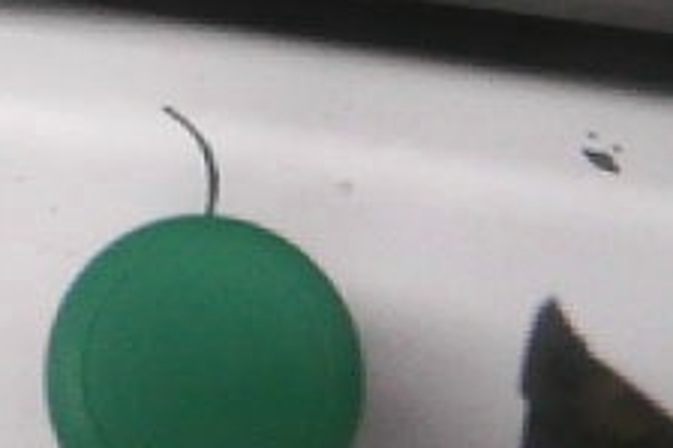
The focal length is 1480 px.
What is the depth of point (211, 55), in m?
0.273
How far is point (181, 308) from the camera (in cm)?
18.4
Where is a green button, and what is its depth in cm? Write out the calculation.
Location: (202, 368)
Edges: (49, 381), (362, 381)
Size in pixels = 362 - 49 = 313 px
Physical size: about 3.8 cm
Distance from the camera = focal length * physical size / size in pixels = 1480 * 3.8 / 313 = 18.0 cm
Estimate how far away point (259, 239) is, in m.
0.187
